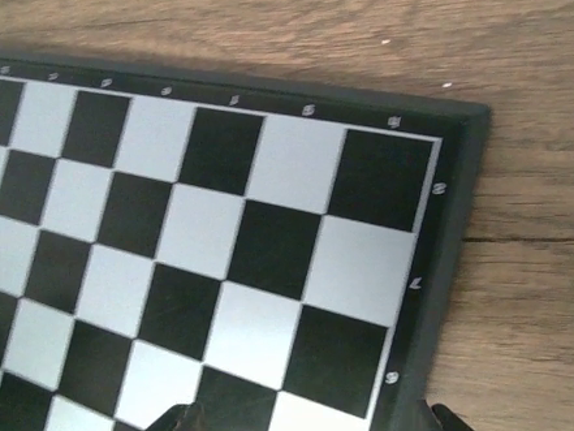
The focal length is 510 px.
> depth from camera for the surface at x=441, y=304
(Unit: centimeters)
16.0 cm
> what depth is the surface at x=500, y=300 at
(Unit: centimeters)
16.8 cm
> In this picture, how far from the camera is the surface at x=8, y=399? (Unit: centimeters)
21.5 cm
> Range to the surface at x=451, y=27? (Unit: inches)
7.5 in
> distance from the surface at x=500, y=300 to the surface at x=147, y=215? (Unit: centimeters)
13.6 cm
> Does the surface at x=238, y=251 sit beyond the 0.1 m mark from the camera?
Yes
